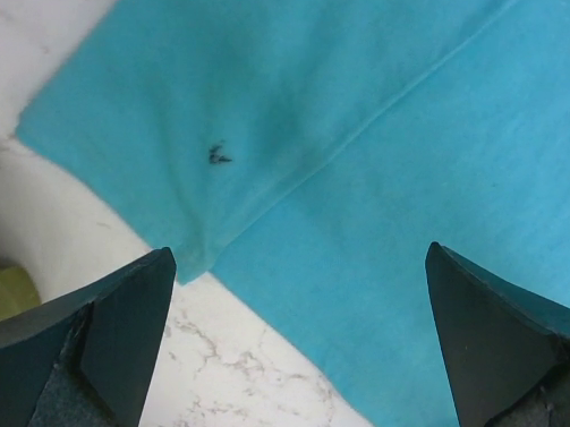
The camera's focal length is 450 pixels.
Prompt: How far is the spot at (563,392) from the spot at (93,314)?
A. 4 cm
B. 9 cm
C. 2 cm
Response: B.

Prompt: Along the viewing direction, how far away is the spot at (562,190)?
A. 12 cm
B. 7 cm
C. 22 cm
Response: C.

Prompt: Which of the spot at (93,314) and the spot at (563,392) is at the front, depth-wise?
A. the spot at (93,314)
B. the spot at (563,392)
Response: B.

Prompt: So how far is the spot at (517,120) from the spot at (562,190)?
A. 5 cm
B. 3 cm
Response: A.

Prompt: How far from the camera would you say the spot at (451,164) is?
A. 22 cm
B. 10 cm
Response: A.

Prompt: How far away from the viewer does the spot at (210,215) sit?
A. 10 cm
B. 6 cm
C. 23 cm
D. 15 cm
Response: C.

